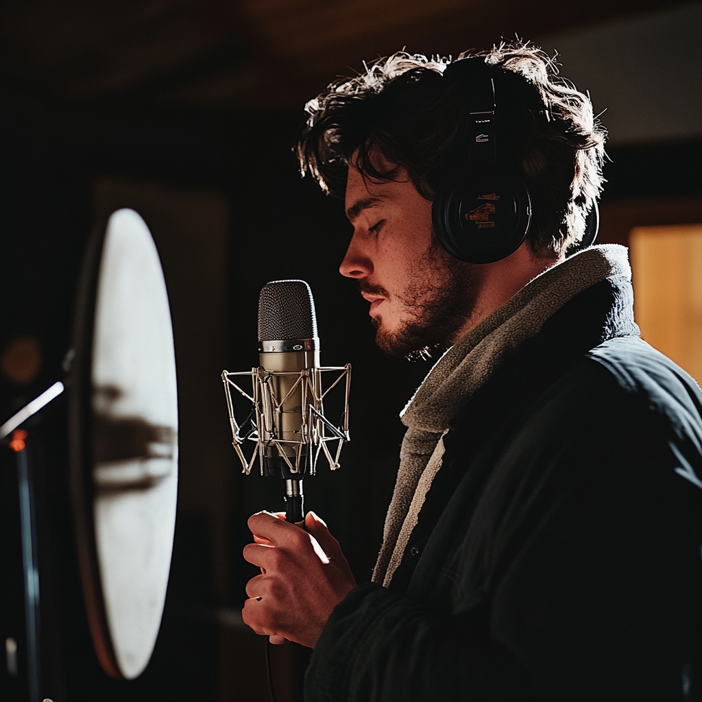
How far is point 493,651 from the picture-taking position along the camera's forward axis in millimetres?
574

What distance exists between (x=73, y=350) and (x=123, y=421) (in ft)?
0.37

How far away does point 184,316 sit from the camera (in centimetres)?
151

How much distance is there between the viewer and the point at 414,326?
0.93 meters

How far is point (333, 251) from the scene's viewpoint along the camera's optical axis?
6.35ft

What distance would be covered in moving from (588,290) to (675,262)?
5108 mm

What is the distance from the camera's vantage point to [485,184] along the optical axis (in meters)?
0.82

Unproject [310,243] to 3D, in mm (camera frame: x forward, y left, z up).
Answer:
(1928, 122, 328)

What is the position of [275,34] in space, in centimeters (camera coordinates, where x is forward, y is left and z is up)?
(196, 23, 97)

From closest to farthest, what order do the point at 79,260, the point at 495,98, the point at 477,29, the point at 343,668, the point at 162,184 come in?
1. the point at 343,668
2. the point at 495,98
3. the point at 79,260
4. the point at 162,184
5. the point at 477,29

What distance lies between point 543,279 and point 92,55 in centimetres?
144

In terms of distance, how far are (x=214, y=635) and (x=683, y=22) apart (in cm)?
242

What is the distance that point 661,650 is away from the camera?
0.53 m

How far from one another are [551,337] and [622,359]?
0.10 metres

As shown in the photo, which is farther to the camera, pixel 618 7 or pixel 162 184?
pixel 618 7

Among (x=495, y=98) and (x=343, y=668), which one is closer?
(x=343, y=668)

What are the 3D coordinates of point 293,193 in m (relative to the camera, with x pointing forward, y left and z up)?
(1.90, 0.17, 0.47)

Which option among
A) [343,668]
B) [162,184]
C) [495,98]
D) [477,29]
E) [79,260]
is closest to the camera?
[343,668]

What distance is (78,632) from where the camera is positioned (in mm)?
1156

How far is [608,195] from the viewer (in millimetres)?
2217

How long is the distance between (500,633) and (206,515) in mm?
1277

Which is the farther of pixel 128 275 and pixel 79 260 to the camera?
pixel 79 260

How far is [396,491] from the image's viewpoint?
3.08 feet
